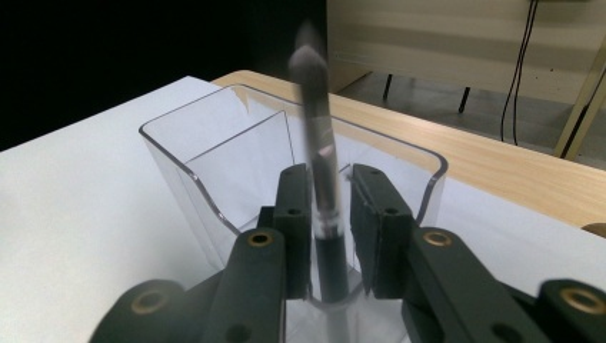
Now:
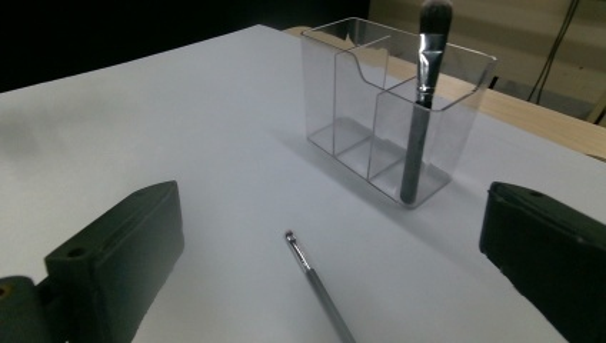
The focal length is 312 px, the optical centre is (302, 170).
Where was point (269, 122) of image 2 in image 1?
[161, 228]
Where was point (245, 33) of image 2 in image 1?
[168, 90]
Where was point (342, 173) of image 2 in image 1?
hidden
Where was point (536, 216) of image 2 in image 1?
on the gripper
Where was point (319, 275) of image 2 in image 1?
out of view
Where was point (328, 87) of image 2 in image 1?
[191, 206]
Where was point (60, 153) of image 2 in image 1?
out of view
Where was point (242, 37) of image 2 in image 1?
[163, 96]
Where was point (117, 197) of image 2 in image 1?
out of view
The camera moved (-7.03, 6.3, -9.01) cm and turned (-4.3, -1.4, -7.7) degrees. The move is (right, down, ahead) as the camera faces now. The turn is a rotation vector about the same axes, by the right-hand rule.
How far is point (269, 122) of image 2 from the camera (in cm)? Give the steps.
Same point in image 1: (161, 228)
Lens distortion: small
With the camera's turn undone = (161, 228) rotated by (4.3, 1.4, 7.7) degrees = (166, 185)
Shift in x = 166 − 269 = -103 px
Pixels from centre = 166 − 302 = -136 px
Depth = (focal length × move right − pixels from centre × move ahead) ÷ shift = (312 × (-7.03) − (-136) × (-9.01)) ÷ (-103) = (-2193.36 − 1225.36) ÷ (-103) = -3418.72 ÷ (-103) = 33.2 cm
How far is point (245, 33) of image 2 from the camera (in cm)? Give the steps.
Same point in image 1: (168, 90)
Lens distortion: small
With the camera's turn undone = (168, 90) rotated by (4.3, 1.4, 7.7) degrees = (187, 48)
Shift in x = 187 − 245 = -58 px
Pixels from centre = 187 − 302 = -115 px
Depth = (focal length × move right − pixels from centre × move ahead) ÷ shift = (312 × (-7.03) − (-115) × (-9.01)) ÷ (-58) = (-2193.36 − 1036.15) ÷ (-58) = -3229.51 ÷ (-58) = 55.7 cm
